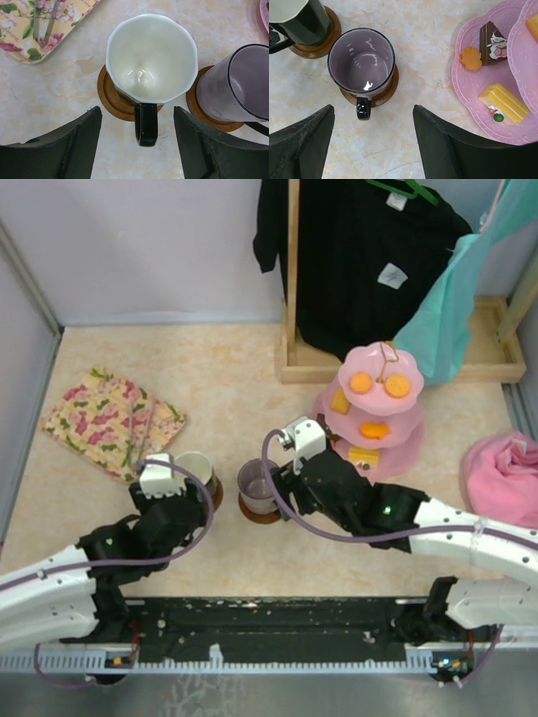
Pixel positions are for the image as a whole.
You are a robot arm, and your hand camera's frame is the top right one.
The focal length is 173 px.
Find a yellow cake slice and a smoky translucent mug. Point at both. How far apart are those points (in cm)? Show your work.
Yellow cake slice: at (503, 103), depth ≈ 27.0 cm
Smoky translucent mug: at (362, 61), depth ≈ 28.4 cm
Offset across the image ≈ 23.4 cm
Depth offset = 28.4 - 27.0 = 1.4 cm
Straight-line distance = √(offset across the image² + depth offset²) = √(23.4² + 1.4²) = 23.4 cm
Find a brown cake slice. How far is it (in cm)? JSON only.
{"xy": [491, 41], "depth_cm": 28.0}
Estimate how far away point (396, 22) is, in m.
0.333
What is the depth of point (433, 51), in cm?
32.0
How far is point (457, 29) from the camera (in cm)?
32.5
